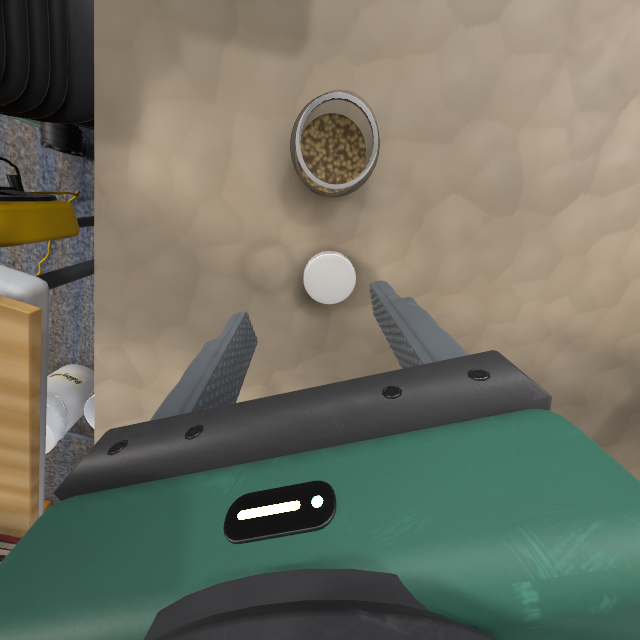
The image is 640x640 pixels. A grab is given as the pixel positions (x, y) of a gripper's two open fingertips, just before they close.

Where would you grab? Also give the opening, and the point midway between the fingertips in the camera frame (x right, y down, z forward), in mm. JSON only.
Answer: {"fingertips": [[293, 283], [364, 269]], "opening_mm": 74, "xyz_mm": [9, -45, 288]}

